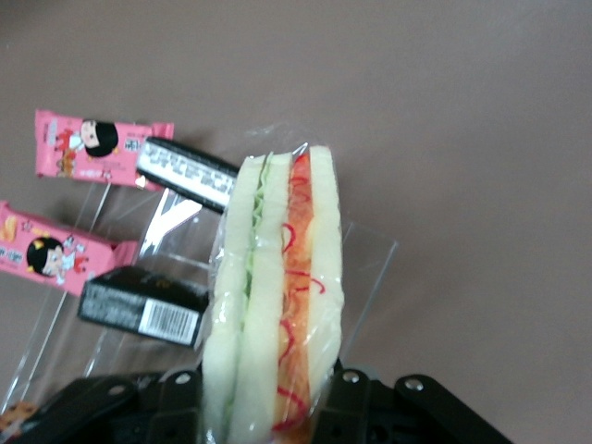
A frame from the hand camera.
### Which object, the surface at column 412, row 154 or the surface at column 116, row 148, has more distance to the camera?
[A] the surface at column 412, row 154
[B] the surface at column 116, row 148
A

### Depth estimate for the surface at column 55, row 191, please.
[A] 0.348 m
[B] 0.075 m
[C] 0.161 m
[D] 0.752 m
A

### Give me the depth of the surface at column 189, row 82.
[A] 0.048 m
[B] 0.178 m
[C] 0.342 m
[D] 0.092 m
C

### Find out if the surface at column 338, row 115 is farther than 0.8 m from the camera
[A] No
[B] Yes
A

